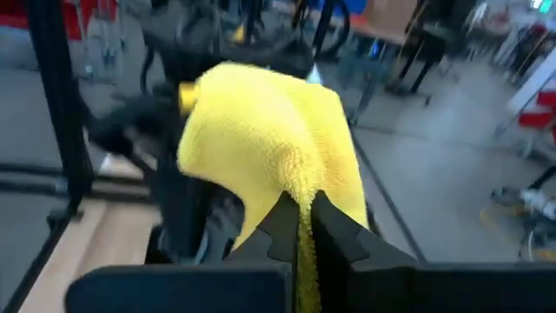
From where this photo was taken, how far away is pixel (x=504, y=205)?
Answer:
The depth is 259 cm.
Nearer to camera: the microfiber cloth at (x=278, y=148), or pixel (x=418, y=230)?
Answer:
the microfiber cloth at (x=278, y=148)
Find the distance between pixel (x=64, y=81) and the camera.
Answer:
It's 47 cm away.
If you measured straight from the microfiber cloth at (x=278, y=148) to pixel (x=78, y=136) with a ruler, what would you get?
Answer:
Around 59 cm.
